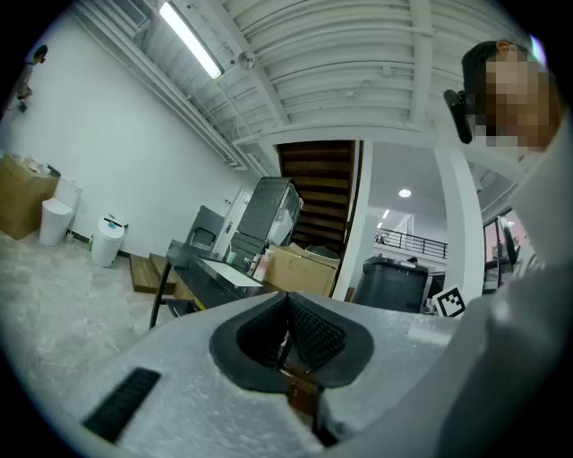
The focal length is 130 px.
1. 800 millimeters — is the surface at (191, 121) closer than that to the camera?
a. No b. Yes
a. No
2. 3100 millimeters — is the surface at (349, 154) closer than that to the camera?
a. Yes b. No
a. Yes
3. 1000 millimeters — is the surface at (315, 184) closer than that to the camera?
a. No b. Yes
a. No
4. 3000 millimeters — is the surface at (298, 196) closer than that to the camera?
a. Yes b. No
a. Yes
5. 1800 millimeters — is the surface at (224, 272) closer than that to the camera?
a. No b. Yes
b. Yes
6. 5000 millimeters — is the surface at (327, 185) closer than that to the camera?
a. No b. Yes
b. Yes
